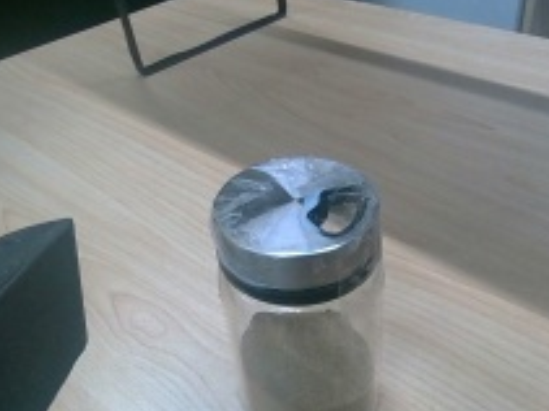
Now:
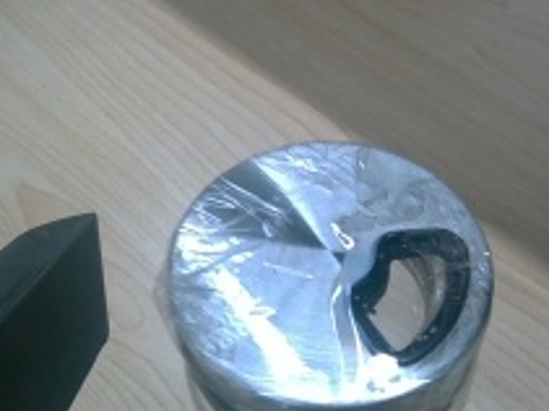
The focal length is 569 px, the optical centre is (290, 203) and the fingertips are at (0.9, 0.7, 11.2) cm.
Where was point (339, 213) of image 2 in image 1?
[299, 185]
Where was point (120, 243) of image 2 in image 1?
[142, 284]
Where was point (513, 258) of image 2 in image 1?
[428, 264]
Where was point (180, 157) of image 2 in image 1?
[180, 224]
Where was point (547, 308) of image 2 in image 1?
[455, 291]
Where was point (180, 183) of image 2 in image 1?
[182, 241]
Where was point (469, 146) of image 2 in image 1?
[391, 197]
